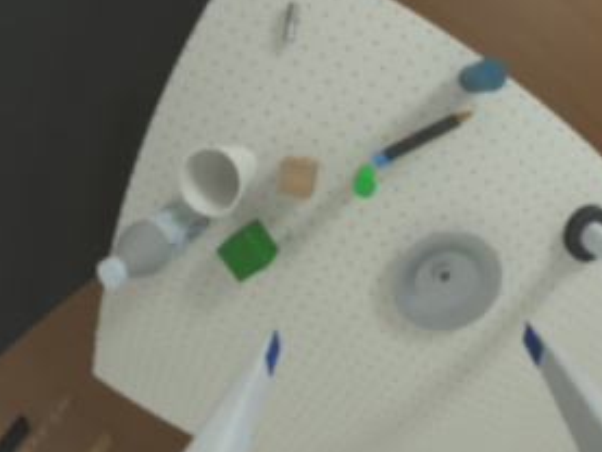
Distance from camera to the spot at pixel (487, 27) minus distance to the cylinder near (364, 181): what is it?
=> 47.0cm
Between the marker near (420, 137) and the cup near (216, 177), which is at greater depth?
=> The cup
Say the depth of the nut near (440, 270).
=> 47.5cm
